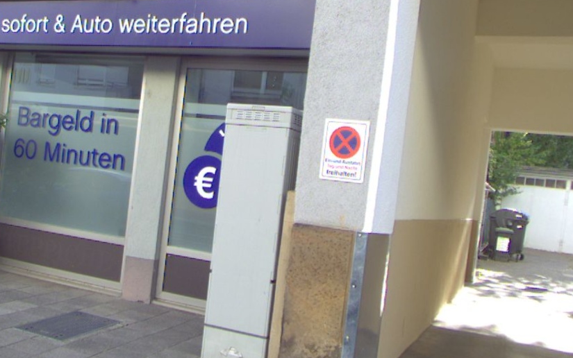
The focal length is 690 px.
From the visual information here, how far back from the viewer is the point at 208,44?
20.1ft

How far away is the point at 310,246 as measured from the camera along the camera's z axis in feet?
15.7

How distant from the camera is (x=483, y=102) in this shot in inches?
490

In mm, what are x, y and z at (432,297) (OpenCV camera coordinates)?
(1628, 1317, 8276)

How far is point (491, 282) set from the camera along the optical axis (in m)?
15.7

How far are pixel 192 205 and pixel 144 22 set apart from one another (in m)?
1.78

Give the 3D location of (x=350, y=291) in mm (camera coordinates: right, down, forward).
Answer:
(405, 725, 4698)

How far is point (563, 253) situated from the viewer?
92.9 ft

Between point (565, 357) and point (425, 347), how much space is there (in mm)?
1593

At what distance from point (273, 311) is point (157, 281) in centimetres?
223

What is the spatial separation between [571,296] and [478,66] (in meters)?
5.88

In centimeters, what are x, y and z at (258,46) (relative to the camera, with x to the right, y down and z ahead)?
(-27, -110, 599)

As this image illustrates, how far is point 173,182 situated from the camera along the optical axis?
6.80 meters

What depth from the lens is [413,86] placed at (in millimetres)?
5169

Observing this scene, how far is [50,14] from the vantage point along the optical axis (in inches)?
264

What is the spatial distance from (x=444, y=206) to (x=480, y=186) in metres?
6.42

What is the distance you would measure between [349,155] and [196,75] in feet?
9.18

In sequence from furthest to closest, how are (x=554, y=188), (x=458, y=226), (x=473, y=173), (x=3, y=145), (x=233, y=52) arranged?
(x=554, y=188) → (x=473, y=173) → (x=458, y=226) → (x=3, y=145) → (x=233, y=52)

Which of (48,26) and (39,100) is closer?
(48,26)

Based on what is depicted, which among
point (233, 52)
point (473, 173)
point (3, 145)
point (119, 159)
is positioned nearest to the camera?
point (233, 52)

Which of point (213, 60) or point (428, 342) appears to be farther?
point (428, 342)

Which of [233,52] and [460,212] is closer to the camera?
[233,52]

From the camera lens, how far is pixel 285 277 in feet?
16.0
